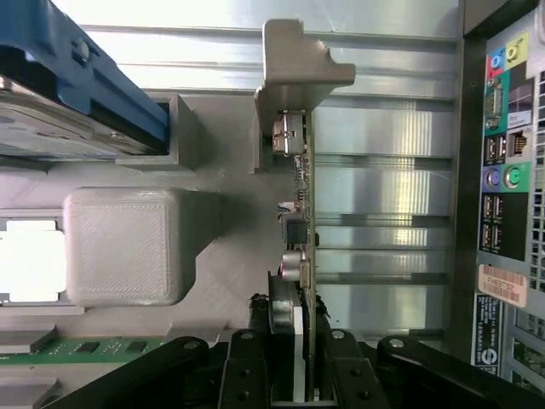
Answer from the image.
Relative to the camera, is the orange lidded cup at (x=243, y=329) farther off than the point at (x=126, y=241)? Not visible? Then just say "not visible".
not visible
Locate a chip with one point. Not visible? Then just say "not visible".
(x=25, y=260)
